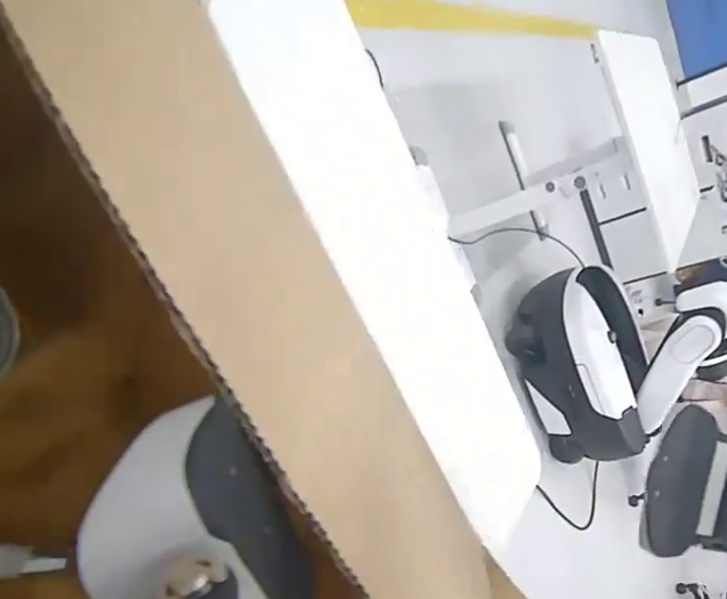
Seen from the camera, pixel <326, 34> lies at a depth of 0.522 m.
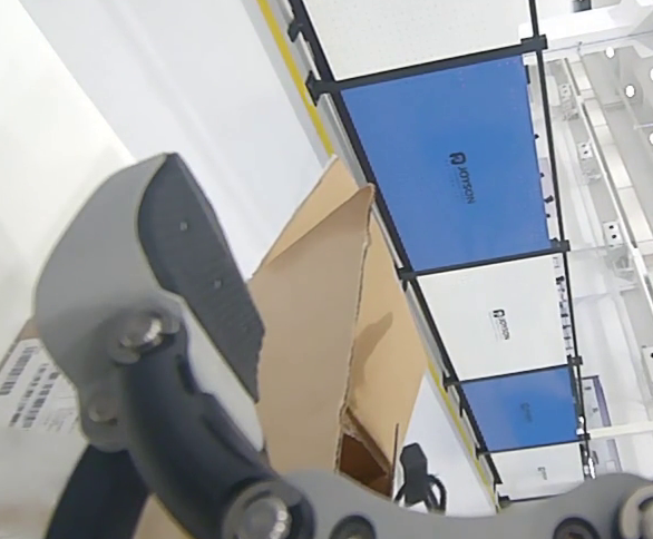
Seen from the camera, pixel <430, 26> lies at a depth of 2.240 m.
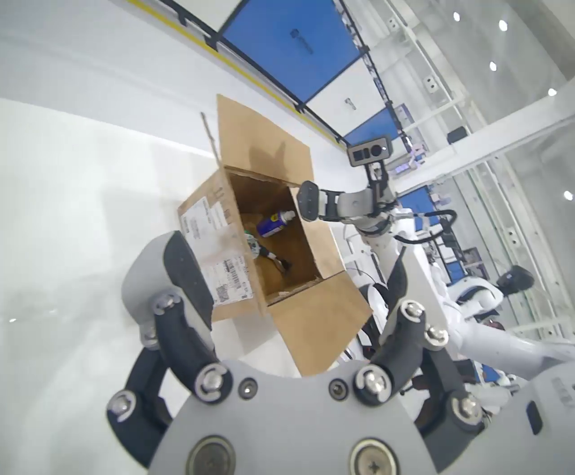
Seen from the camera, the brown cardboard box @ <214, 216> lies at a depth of 0.373 m.
